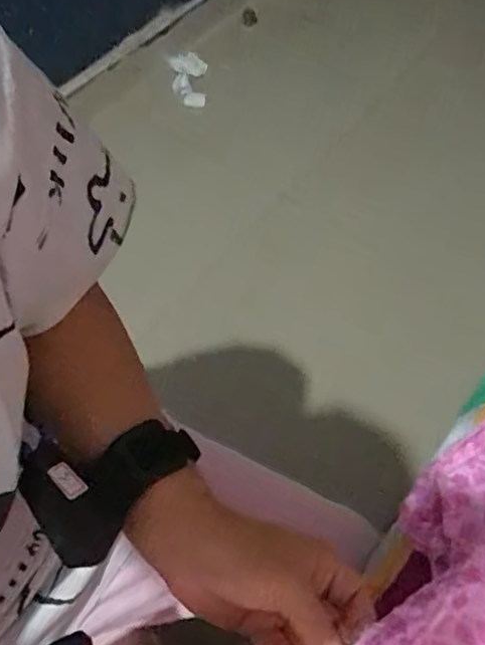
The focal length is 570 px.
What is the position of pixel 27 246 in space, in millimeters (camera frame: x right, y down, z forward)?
(-106, -38, 285)

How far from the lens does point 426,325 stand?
141.4cm

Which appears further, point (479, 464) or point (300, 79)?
point (300, 79)

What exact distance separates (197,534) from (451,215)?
3.597ft

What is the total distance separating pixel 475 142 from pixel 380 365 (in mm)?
613

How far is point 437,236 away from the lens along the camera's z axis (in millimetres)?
1301

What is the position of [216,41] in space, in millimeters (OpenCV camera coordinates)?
(-69, -759, 1558)

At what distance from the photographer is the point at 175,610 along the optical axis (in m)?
0.505

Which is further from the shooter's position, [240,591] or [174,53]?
[174,53]

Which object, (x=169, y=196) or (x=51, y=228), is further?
(x=169, y=196)

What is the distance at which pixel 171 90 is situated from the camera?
5.109 feet

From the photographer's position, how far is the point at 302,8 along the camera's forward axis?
4.423 feet

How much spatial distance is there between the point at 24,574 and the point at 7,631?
0.050m

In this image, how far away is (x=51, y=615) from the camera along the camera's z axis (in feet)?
1.428

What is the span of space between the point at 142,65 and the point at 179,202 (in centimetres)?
37.5

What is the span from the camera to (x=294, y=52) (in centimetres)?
143.6

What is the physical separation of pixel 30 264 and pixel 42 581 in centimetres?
28.9

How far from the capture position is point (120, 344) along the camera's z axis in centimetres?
38.3

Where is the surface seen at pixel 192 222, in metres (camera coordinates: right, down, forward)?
(-0.140, -0.281, 1.616)

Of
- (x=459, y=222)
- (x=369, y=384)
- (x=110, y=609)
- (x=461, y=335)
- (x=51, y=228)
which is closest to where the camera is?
(x=51, y=228)

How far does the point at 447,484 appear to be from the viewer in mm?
477

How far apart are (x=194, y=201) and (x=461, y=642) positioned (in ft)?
4.612

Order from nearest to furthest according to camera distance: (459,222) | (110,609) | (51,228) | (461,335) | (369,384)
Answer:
(51,228) < (110,609) < (459,222) < (461,335) < (369,384)
